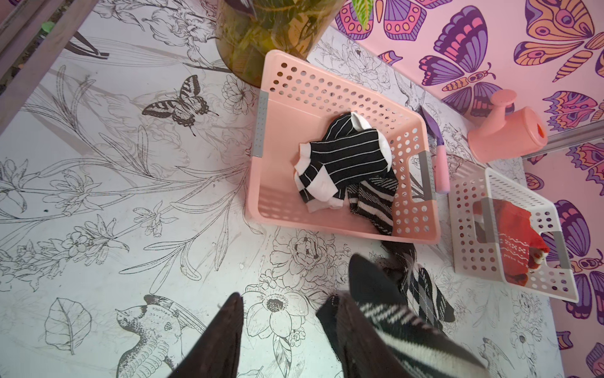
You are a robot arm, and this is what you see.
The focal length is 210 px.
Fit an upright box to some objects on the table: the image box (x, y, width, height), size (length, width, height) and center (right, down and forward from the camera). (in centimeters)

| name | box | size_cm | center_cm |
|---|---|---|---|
| pink plastic basket | [247, 50, 193, 193] | [31.8, 21.2, 8.3] | [7.5, -3.9, 33.6] |

